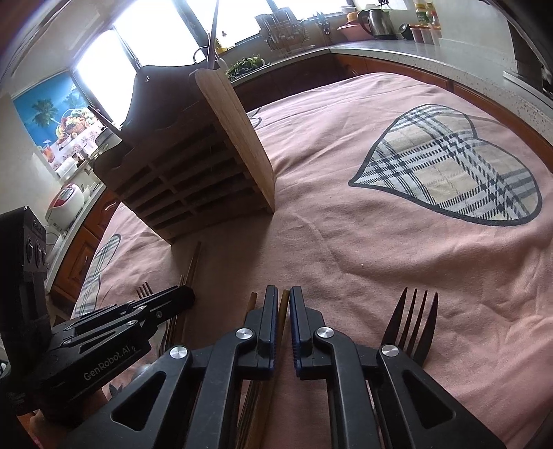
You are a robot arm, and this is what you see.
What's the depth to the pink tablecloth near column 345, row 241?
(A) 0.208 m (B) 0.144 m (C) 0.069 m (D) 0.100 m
(B)
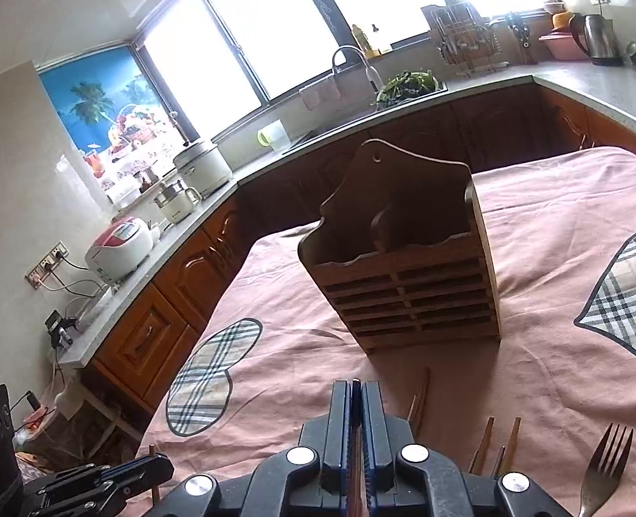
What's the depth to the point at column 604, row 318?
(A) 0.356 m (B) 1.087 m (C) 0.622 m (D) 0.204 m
(D)
